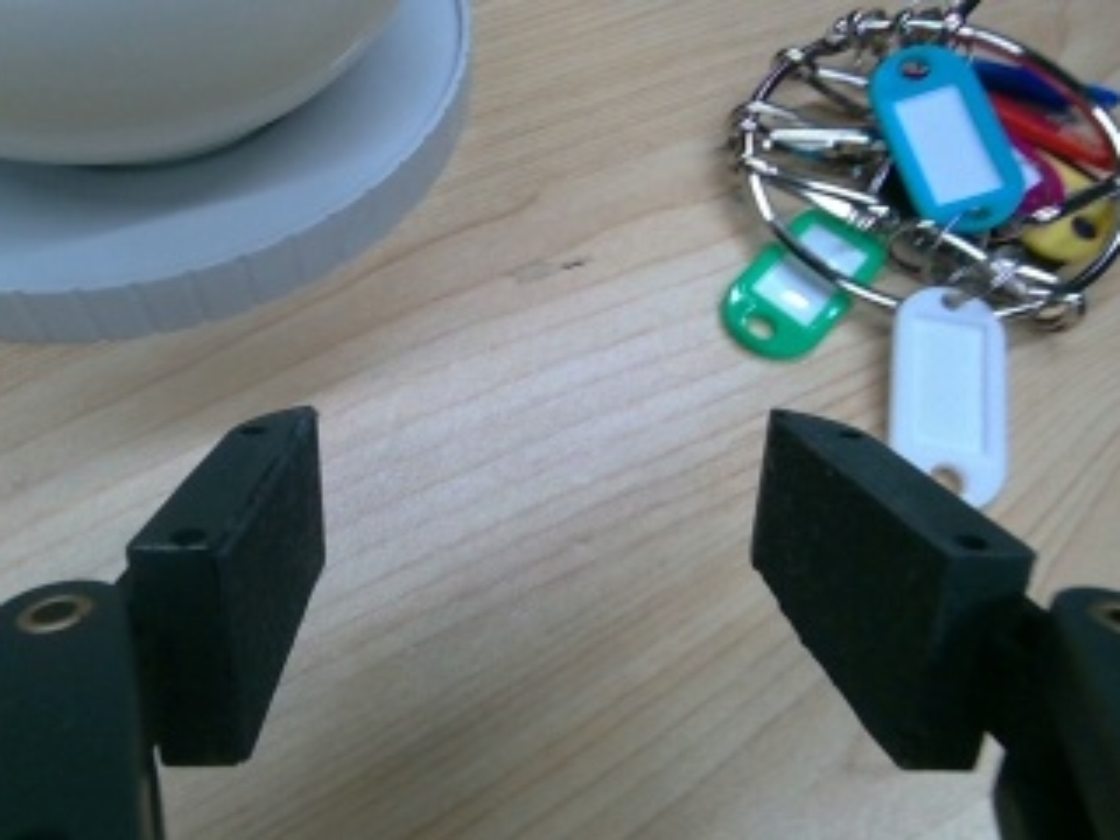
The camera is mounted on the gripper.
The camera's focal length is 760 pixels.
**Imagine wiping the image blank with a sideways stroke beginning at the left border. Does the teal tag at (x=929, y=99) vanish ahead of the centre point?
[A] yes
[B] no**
B

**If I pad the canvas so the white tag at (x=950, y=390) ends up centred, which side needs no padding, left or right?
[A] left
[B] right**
A

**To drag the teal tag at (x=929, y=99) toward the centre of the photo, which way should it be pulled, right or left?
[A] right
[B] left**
B

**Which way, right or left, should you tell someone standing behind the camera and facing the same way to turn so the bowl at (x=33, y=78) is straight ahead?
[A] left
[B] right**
A

